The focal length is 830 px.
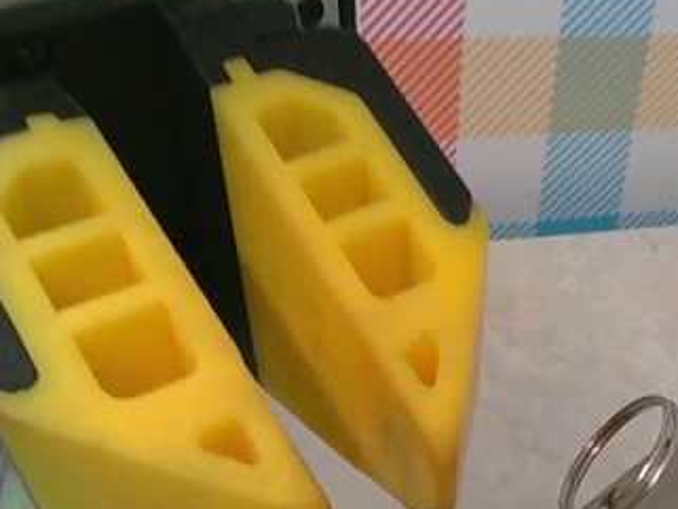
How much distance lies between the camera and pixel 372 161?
116mm

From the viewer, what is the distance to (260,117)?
4.69 inches

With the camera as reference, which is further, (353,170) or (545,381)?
(545,381)

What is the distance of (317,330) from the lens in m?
0.114

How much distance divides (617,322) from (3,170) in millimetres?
570

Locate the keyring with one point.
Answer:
(666, 440)

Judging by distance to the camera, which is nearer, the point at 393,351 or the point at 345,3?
the point at 393,351

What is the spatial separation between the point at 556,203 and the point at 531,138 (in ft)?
0.249

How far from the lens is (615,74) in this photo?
0.749 m

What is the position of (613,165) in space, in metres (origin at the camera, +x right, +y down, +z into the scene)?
(0.265, -0.086, 0.791)

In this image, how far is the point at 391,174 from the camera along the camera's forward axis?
0.377 feet

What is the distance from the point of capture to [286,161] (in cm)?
12.3

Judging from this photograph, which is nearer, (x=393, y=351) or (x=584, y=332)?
(x=393, y=351)

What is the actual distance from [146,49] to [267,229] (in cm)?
3.7

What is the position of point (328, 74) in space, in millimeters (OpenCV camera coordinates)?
(-1, -26, 126)

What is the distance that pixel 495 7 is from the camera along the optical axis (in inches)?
27.70

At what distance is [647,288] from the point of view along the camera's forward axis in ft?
2.157

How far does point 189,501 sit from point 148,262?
3.0cm
